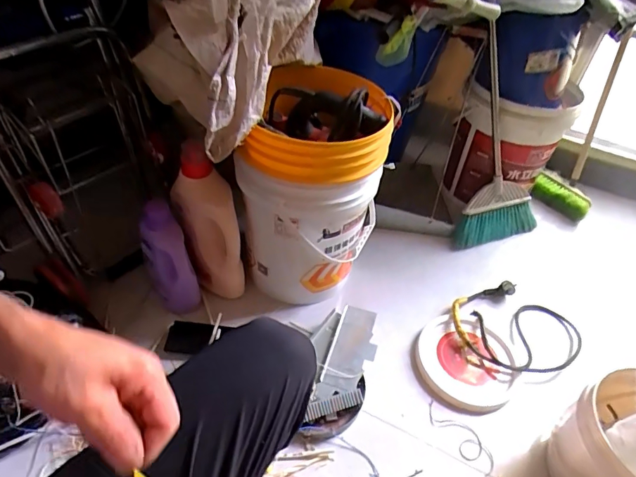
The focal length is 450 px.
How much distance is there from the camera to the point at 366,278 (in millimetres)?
1083

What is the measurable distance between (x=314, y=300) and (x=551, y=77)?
80.6cm

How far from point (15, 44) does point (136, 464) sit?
773 mm

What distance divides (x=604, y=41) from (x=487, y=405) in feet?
3.626

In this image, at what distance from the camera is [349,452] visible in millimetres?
835

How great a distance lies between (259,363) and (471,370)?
0.641m

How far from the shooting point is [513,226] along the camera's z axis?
4.351ft

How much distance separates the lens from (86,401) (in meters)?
0.288

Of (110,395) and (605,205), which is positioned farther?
(605,205)

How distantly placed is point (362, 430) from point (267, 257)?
0.406 metres

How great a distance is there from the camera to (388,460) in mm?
834

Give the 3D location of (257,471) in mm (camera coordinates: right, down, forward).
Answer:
(-65, 249, 477)

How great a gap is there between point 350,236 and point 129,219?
506 millimetres

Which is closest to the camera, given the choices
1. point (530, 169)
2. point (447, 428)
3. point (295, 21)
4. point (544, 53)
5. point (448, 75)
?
point (295, 21)

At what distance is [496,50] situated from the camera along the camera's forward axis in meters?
1.022

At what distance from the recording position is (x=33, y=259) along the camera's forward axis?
89.9cm

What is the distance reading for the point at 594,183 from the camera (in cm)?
151.0

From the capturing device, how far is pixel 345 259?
3.310ft

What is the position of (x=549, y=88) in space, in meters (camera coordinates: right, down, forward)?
(0.588, -0.380, 1.134)

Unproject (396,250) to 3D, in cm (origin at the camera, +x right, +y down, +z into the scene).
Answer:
(21.3, 3.3, 121.0)

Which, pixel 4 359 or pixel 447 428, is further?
pixel 447 428

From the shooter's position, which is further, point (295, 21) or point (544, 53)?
point (544, 53)

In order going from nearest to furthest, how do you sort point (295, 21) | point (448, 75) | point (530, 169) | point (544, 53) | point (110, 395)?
point (110, 395) < point (295, 21) < point (544, 53) < point (530, 169) < point (448, 75)
